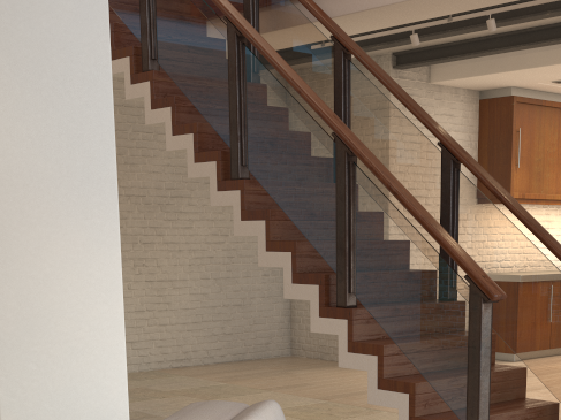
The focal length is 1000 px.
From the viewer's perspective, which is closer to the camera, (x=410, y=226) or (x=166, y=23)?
(x=410, y=226)

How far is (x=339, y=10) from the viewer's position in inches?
304

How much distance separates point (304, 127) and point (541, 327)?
1.84 meters

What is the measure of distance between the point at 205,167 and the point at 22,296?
3.86m

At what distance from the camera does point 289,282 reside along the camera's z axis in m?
6.25

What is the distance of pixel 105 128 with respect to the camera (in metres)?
3.32

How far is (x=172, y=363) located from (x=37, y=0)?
745cm

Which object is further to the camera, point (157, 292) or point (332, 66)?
point (157, 292)

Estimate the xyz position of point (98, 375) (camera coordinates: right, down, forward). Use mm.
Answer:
(-589, 527, 3255)

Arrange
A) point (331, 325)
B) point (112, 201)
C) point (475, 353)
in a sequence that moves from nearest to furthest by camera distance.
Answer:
point (112, 201), point (475, 353), point (331, 325)

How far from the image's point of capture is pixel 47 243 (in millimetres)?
3173

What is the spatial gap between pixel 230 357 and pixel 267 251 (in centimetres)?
460

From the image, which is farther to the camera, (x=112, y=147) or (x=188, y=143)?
(x=188, y=143)

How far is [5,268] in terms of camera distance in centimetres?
308

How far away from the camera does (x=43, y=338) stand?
314 cm

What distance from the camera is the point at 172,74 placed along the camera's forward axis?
730 cm

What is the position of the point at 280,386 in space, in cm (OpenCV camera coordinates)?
(-1, 156, 901)

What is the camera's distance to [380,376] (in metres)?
5.62

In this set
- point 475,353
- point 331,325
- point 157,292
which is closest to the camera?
point 475,353

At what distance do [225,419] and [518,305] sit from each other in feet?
10.4

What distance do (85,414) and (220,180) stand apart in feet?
12.1

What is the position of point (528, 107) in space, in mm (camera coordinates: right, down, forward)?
(2584, -1047, 10875)

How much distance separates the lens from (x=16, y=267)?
122 inches
